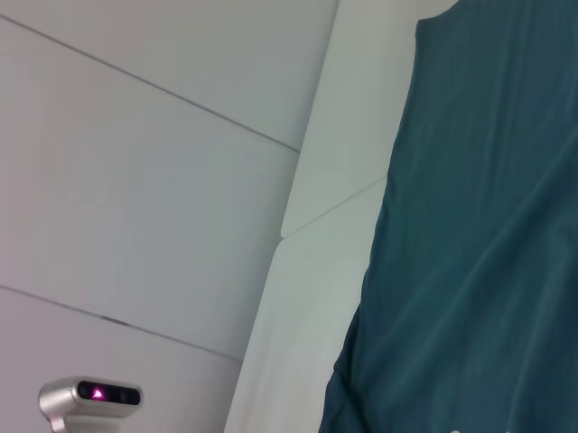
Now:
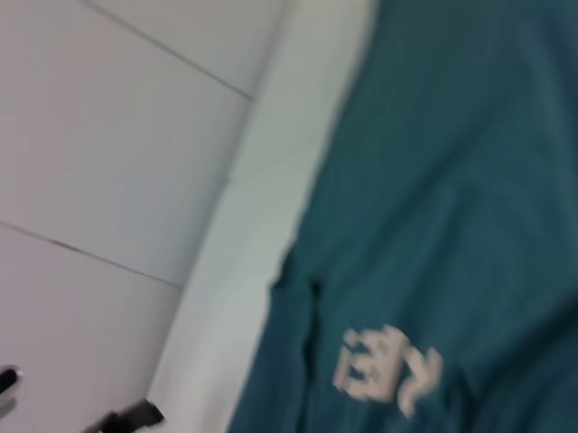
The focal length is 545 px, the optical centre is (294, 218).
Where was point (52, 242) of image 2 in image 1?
[101, 322]
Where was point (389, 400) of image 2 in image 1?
out of view
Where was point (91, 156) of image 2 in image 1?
[136, 227]
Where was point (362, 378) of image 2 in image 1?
out of view
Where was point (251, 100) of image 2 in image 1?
[296, 152]
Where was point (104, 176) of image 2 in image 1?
[150, 247]
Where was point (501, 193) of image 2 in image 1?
out of view
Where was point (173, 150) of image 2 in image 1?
[220, 212]
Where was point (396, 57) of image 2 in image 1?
[458, 84]
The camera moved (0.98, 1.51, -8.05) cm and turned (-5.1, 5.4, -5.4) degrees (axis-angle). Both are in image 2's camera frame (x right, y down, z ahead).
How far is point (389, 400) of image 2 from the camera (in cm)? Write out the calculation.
Match in image 1: out of view, so can't triangulate
Depth ≈ 39.7 cm
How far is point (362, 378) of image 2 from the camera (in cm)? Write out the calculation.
Match in image 1: out of view, so can't triangulate
Depth ≈ 44.4 cm
